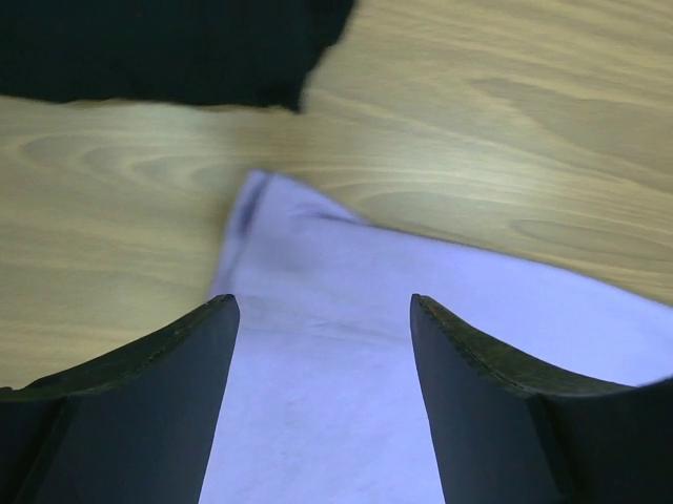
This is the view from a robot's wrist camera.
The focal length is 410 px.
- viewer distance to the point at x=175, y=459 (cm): 9.4
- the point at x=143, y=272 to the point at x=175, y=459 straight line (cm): 14.9
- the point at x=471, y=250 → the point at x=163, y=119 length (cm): 18.6
